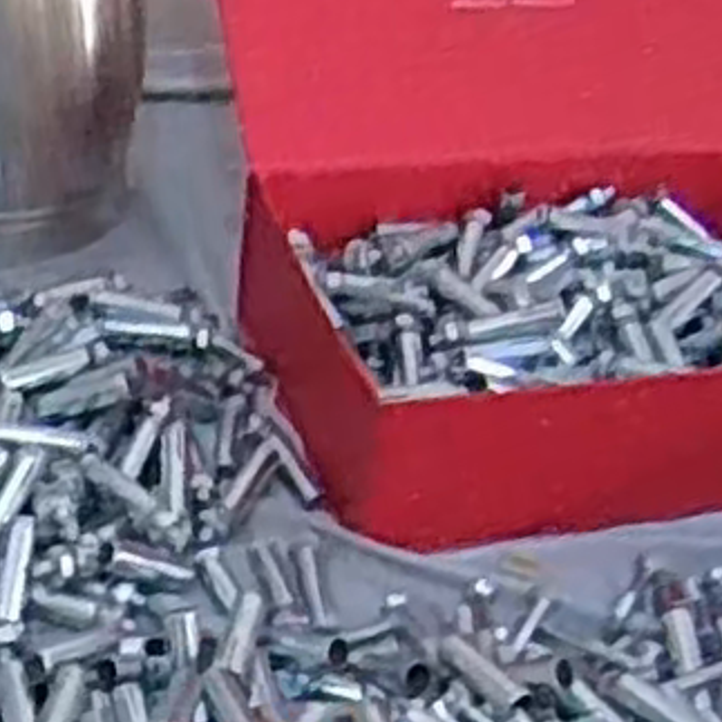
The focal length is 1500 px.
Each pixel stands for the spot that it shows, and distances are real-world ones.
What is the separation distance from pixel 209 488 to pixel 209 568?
0.041 m

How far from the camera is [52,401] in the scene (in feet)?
2.002

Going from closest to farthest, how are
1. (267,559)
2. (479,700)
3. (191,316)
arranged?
(479,700), (267,559), (191,316)

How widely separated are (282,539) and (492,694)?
12.8 centimetres

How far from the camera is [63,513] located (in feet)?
1.810

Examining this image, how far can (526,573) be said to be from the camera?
1.932ft

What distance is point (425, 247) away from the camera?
0.665m

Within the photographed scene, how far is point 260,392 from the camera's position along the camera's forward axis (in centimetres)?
66.2

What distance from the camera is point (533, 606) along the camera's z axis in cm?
56.2

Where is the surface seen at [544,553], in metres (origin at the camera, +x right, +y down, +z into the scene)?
(0.073, 0.077, 0.598)

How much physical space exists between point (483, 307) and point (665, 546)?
0.124 m

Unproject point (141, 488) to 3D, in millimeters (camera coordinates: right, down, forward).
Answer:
(-85, 49, 574)

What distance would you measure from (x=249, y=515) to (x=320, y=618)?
6.6cm

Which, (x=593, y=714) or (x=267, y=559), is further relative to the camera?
(x=267, y=559)

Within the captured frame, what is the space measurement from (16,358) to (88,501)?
0.080m

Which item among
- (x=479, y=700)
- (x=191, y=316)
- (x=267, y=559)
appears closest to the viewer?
(x=479, y=700)

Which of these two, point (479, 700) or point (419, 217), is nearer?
point (479, 700)

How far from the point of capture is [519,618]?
55.8 centimetres

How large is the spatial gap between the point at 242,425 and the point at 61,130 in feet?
0.623

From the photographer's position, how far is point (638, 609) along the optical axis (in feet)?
1.885

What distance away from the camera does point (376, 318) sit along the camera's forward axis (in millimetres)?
656

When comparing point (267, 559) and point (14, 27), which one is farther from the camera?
point (14, 27)

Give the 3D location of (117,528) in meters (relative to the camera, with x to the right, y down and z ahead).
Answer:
(-0.095, 0.065, 0.577)
